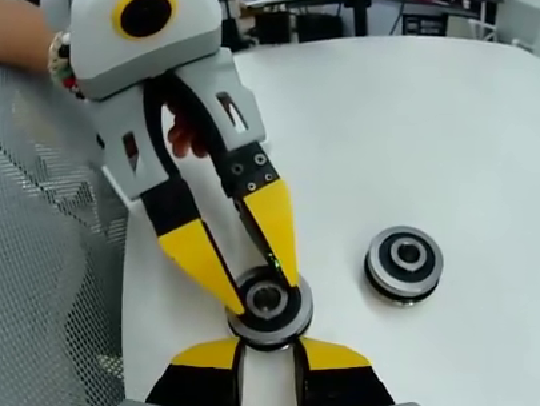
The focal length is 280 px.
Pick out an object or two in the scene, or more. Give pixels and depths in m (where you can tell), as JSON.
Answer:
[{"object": "small black-rimmed metal wheel", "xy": [270, 306], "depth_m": 0.126}, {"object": "white table", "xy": [534, 180]}]

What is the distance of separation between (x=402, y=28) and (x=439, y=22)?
32.0 cm

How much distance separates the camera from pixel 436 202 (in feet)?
0.579

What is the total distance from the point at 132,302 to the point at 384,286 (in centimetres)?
14.5

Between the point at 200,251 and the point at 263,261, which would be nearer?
the point at 200,251

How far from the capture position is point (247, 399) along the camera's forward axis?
109 mm

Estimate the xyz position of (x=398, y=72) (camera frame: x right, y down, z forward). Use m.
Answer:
(0.190, -0.192, 0.355)

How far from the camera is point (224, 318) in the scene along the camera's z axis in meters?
0.141

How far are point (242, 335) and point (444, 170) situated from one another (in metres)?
0.195

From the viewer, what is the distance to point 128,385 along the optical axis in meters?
0.115

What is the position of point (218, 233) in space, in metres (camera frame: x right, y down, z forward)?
(-0.034, 0.020, 0.184)

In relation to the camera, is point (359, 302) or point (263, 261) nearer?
point (359, 302)

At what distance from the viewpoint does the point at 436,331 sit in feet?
0.381

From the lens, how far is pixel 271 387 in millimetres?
112

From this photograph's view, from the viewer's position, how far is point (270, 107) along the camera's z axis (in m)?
0.304

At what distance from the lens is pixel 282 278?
0.129m

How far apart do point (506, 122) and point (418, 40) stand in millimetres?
381

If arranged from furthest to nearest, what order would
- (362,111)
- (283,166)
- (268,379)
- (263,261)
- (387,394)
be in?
(362,111) → (283,166) → (263,261) → (268,379) → (387,394)
